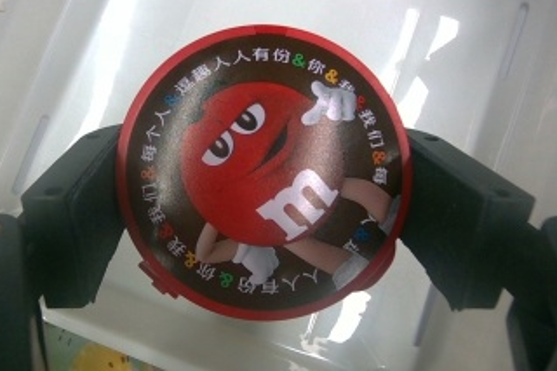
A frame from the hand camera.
Q1. Starting from the white plastic tray @ [470, 28], which way in the image do you go to reach the round red candy tin @ [263, 171]: up or down?
A1. down

Q2. Quick one: the round red candy tin @ [263, 171] wider than 0.03 meters? (yes/no)
A2. yes

Q3. Camera-relative depth: does the round red candy tin @ [263, 171] move closer or farther to get to the white plastic tray @ [470, 28]?
A3. farther

Q4. Someone wants to drag the white plastic tray @ [470, 28] to the round red candy tin @ [263, 171]. Do they drag it right or left in the picture?
A4. left

